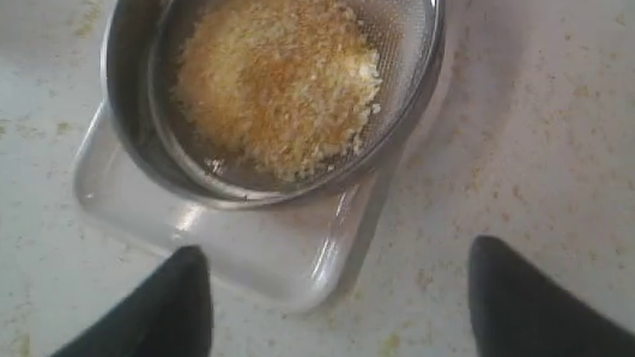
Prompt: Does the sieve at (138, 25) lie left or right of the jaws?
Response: Easy: left.

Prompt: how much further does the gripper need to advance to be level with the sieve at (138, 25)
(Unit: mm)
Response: 297mm along the approach axis.

